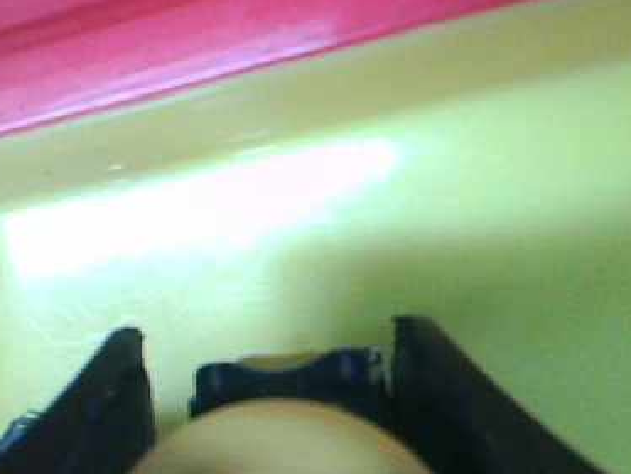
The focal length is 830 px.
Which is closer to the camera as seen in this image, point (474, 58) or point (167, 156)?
point (474, 58)

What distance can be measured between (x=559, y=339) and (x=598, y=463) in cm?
2.3

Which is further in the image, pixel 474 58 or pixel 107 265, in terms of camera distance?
pixel 107 265

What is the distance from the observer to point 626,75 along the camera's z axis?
0.489ft

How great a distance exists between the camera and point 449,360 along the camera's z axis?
0.102 m

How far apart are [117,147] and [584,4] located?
8.5cm

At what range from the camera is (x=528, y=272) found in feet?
0.519

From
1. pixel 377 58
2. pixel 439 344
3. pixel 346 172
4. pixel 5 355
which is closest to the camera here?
pixel 439 344

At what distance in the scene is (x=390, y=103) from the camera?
15.6cm

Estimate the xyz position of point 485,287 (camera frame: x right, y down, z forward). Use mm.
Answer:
(32, 9, 160)

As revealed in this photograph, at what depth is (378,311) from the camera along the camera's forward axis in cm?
16.5

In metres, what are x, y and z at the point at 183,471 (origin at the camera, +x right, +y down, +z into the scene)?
(-0.014, 0.024, 0.088)

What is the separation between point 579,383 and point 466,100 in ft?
0.183

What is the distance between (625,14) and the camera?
0.137 metres

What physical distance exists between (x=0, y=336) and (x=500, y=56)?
0.393 feet

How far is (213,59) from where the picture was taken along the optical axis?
0.132 meters

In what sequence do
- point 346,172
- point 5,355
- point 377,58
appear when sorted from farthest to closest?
point 5,355, point 346,172, point 377,58

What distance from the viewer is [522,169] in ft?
0.508

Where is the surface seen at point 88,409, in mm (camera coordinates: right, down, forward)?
(-24, 18, 90)

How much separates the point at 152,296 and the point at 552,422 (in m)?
0.081

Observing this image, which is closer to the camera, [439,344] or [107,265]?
[439,344]

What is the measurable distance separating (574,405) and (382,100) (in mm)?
66

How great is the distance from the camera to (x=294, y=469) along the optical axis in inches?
3.42
